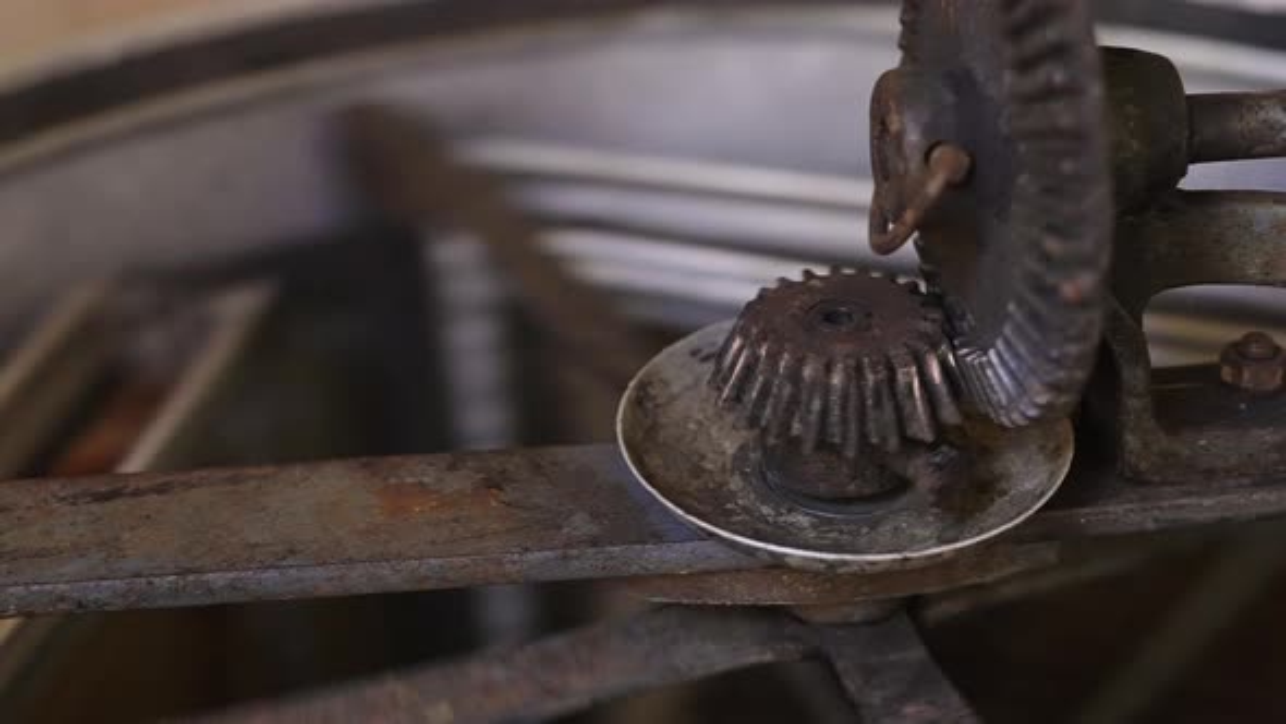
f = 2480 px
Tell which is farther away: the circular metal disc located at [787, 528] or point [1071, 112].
the circular metal disc located at [787, 528]
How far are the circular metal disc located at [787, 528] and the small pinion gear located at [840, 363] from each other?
2.3 inches
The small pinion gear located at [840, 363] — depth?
27.1 inches
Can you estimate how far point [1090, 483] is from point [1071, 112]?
6.4 inches
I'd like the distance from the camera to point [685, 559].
28.3 inches
